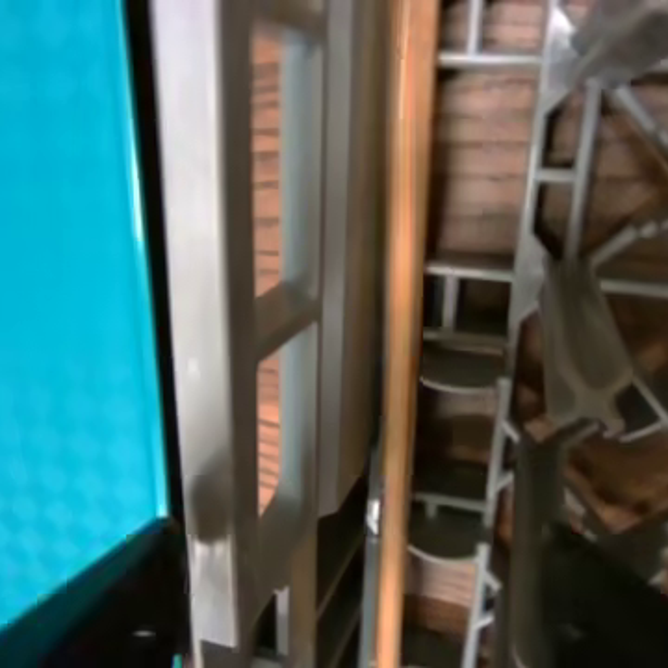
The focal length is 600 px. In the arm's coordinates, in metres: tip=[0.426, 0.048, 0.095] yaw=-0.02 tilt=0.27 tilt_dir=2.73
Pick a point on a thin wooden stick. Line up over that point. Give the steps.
Thin wooden stick: at (414, 36)
Spot straight below the gripper: (428, 375)
Error right in the image ≈ -0.007 m
Error up in the image ≈ 0.084 m
Image right, in the arm's axes = (cos(yaw), sin(yaw)) = (cos(-0.02), sin(-0.02)) = (1.000, -0.020)
Image up, in the arm's axes = (-sin(yaw), cos(yaw)) = (0.020, 1.000)
Move = error right · image right + error up · image up = -0.007 · (1.000, -0.020) + 0.084 · (0.020, 1.000) = (-0.005, 0.084) m
Target = tip + move = (0.426, 0.048) + (-0.005, 0.084) = (0.421, 0.132) m
Length of the move = √((-0.005)² + 0.084²) = 0.084 m
Lined up before the move (within 0.02 m)? 0.084 ≥ 0.02, so no
